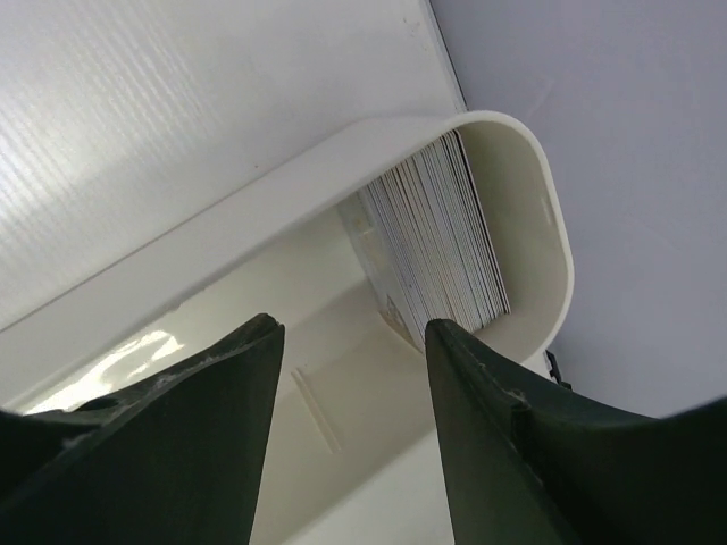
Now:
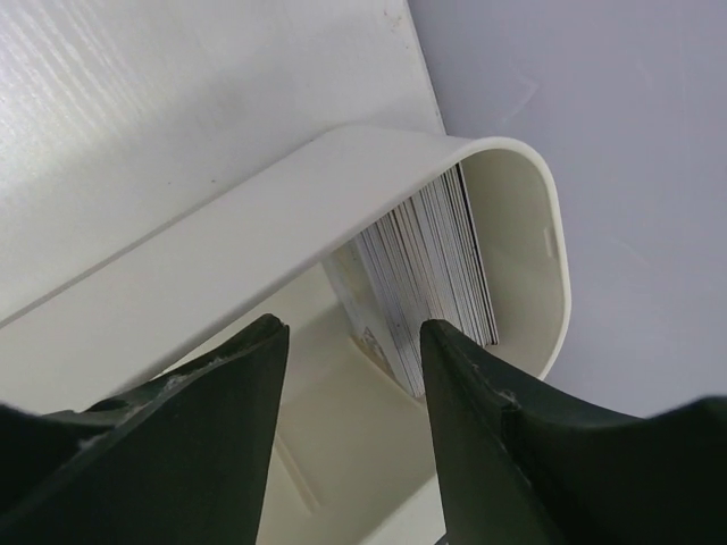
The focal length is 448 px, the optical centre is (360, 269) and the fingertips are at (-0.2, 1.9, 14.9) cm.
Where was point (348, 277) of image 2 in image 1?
[371, 250]
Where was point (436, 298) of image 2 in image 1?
[446, 263]
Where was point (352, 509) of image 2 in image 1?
[367, 450]
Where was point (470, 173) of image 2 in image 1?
[471, 146]
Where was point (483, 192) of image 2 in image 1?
[484, 165]
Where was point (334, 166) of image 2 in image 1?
[351, 146]
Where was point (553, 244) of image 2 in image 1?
[551, 213]
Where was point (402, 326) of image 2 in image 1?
[414, 288]
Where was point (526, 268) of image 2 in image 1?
[530, 236]
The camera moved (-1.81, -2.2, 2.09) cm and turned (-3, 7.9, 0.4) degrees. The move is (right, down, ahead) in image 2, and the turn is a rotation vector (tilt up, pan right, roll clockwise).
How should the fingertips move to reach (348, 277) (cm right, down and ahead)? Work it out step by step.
Match in image 1: (371, 250)
Lens distortion: small
With the camera's turn undone = (371, 250) rotated by (3, -7.9, -0.4) degrees = (309, 226)
Shift in y = 226 - 277 = -51 px
Pixels from centre = 226 - 269 = -43 px
Depth = (focal length · move down - pixels from centre · move ahead) / shift = (448 · (-2.2) - (-43) · 2.09) / (-51) = (-985.6 - (-89.87)) / (-51) = -895.73 / (-51) = 17.6 cm
Right of the camera = (x - centre x) · depth / focal length = (348 - 360) · 17.6 / 448 = -0.5 cm
Down from the camera = (y - centre y) · depth / focal length = (277 - 269) · 17.6 / 448 = 0.3 cm
From the fingertips = (right, down, depth) - fingertips = (-0.5, 0.3, 17.6) - (-0.2, 1.9, 14.9) = (-0.3, -1.6, 2.7) cm
Between the fingers? no
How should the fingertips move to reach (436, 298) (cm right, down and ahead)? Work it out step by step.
Match in image 1: (446, 263)
Lens distortion: small
With the camera's turn undone = (446, 263) rotated by (3, -7.9, -0.4) degrees = (383, 239)
Shift in y = 239 - 298 = -59 px
Pixels from centre = 239 - 269 = -30 px
Depth = (focal length · move down - pixels from centre · move ahead) / shift = (448 · (-2.2) - (-30) · 2.09) / (-59) = (-985.6 - (-62.7)) / (-59) = -922.9 / (-59) = 15.6 cm
Right of the camera = (x - centre x) · depth / focal length = (436 - 360) · 15.6 / 448 = 2.6 cm
Down from the camera = (y - centre y) · depth / focal length = (298 - 269) · 15.6 / 448 = 1.0 cm
From the fingertips = (right, down, depth) - fingertips = (2.6, 1.0, 15.6) - (-0.2, 1.9, 14.9) = (2.8, -0.9, 0.7) cm
Between the fingers? maybe
